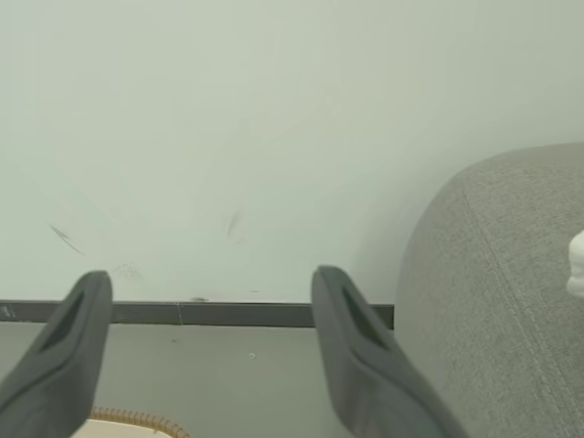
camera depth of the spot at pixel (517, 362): 30.0 centimeters.
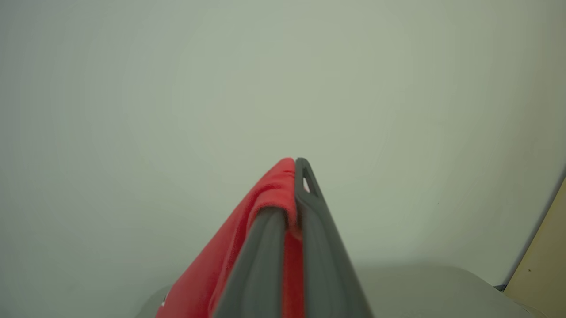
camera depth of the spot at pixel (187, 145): 40.9 centimeters.
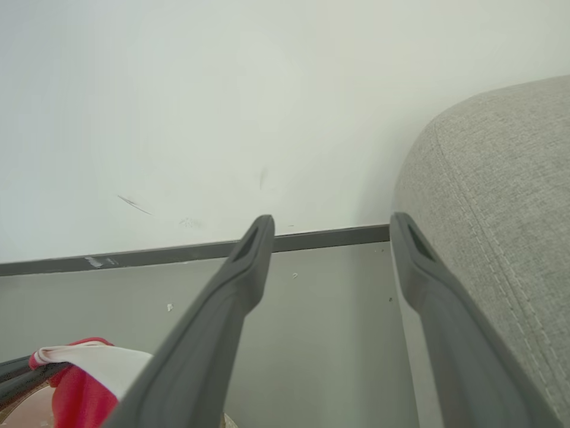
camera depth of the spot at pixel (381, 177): 44.0 centimeters.
